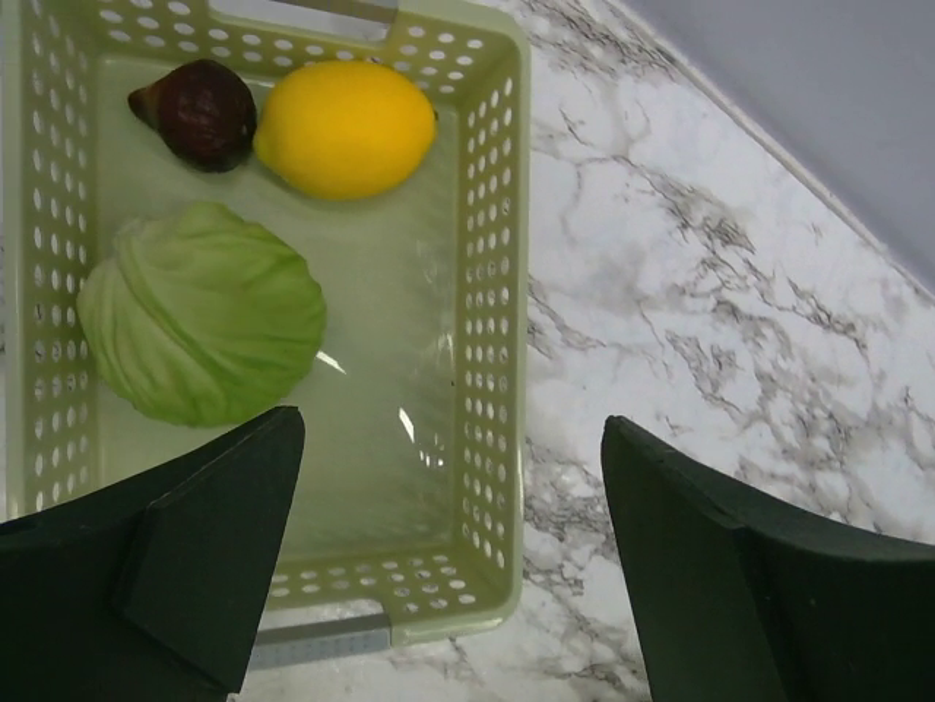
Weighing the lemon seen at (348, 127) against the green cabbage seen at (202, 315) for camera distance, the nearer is the green cabbage.
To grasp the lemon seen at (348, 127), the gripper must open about 8 centimetres.
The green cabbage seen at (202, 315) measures 9 centimetres across.
